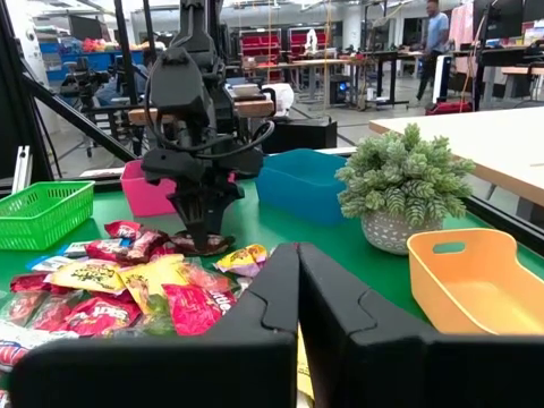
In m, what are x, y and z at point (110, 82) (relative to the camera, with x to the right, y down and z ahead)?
(-1.185, -0.893, 2.651)

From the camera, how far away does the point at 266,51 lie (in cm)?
407.6

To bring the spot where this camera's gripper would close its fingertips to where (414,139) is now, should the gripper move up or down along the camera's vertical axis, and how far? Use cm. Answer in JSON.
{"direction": "up", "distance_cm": 9.0}

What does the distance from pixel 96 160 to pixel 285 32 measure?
7.943ft

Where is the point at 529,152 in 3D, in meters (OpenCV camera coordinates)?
(0.523, -0.104, 0.763)

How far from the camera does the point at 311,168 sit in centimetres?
73.2

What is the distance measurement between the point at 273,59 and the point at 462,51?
1874mm

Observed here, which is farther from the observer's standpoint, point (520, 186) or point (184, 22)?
point (520, 186)

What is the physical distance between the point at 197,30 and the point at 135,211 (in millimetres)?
310

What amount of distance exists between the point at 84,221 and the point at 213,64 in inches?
13.78

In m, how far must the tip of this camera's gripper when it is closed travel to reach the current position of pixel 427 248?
0.301

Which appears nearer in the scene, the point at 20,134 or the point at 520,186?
the point at 520,186

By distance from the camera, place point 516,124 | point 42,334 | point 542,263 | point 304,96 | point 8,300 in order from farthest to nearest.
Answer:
point 304,96 > point 516,124 > point 542,263 > point 8,300 > point 42,334

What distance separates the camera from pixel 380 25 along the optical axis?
411.6 cm

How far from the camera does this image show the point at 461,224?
521mm

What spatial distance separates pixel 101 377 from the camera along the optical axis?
1.38 inches

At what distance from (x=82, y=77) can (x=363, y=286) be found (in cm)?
285.3

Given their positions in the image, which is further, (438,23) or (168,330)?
(438,23)

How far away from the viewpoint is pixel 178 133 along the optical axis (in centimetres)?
46.5

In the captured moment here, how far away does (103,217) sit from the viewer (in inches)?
24.80

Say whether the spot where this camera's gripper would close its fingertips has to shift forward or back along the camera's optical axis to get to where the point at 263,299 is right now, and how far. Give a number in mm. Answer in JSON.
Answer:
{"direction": "back", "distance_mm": 39}

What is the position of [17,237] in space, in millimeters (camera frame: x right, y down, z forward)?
(-360, 47, 505)

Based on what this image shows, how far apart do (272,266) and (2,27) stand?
0.762 meters

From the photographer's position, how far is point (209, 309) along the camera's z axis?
34.8 cm

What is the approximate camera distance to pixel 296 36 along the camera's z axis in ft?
13.683

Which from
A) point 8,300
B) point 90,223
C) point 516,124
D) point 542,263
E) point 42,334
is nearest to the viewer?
point 42,334

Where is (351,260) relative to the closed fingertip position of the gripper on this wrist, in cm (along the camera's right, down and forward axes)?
(8.9, 4.9, 33.5)
